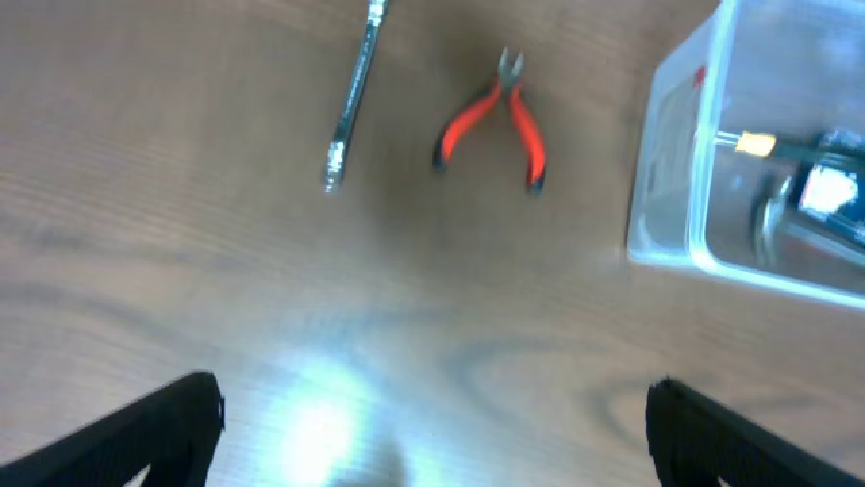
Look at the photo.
Report the depth value at the wrench @ (334, 169).
321 mm
Is the gripper's aim off the wrench @ (334, 169) by no more than 30 mm?
no
What lateral offset separates the container @ (764, 73) from the gripper's fingertips?
270 mm to the right
